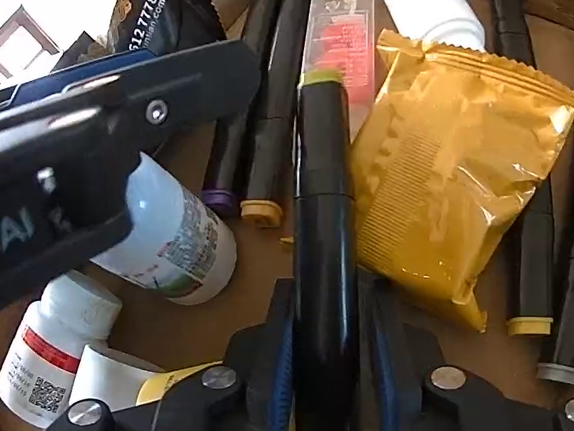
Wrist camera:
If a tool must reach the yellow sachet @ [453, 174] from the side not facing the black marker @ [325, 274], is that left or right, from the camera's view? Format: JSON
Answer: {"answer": "right"}
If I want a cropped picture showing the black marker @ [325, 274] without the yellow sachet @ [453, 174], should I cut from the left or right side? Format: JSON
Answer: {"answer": "right"}
